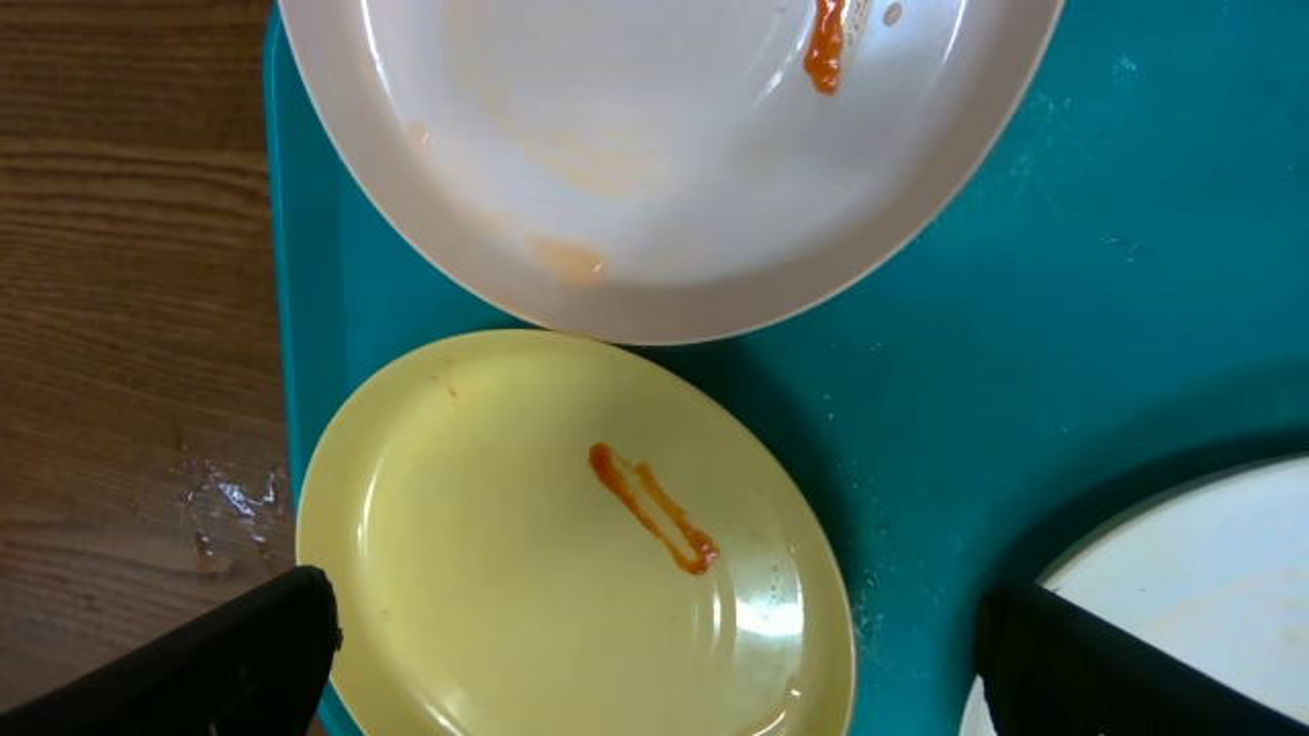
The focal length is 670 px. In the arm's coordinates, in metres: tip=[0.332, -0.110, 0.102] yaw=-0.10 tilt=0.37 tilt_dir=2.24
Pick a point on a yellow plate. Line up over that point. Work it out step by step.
Yellow plate: at (534, 626)
Where the gripper would land: (739, 439)
Gap right in the image ~ -0.071 m
Gap up in the image ~ -0.080 m
Image right, in the arm's axes = (cos(yaw), sin(yaw)) = (cos(-0.10), sin(-0.10)) = (0.995, -0.100)
Image up, in the arm's axes = (-sin(yaw), cos(yaw)) = (0.100, 0.995)
Move = gap right * image right + gap up * image up = -0.071 * (0.995, -0.100) + (-0.080) * (0.100, 0.995) = (-0.079, -0.073) m
Goal = tip + move = (0.332, -0.110) + (-0.079, -0.073) = (0.253, -0.183) m
Distance to move = sqrt((-0.079)**2 + (-0.073)**2) = 0.108 m
Already lined up (within 0.02 m)? 0.108 >= 0.02, so no
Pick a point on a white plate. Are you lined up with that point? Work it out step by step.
White plate: at (602, 150)
Where the gripper would land: (739, 439)
Gap right in the image ~ -0.043 m
Gap up in the image ~ 0.076 m
Image right, in the arm's axes = (cos(yaw), sin(yaw)) = (cos(-0.10), sin(-0.10)) = (0.995, -0.100)
Image up, in the arm's axes = (-sin(yaw), cos(yaw)) = (0.100, 0.995)
Move = gap right * image right + gap up * image up = -0.043 * (0.995, -0.100) + 0.076 * (0.100, 0.995) = (-0.035, 0.080) m
Goal = tip + move = (0.332, -0.110) + (-0.035, 0.080) = (0.297, -0.030) m
Distance to move = sqrt((-0.035)**2 + 0.080**2) = 0.087 m
Lined up (within 0.02 m)? 0.087 >= 0.02, so no
